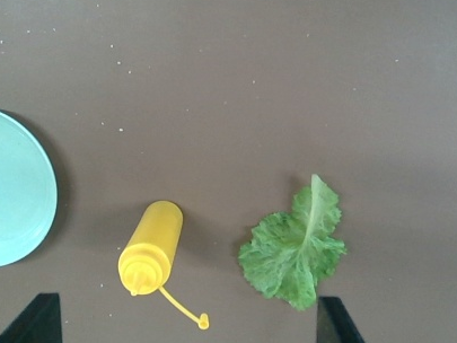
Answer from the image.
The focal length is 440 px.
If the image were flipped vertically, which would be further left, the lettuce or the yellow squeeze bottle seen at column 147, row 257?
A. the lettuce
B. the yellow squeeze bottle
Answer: B
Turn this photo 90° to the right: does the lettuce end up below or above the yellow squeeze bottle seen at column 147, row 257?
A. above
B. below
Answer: B
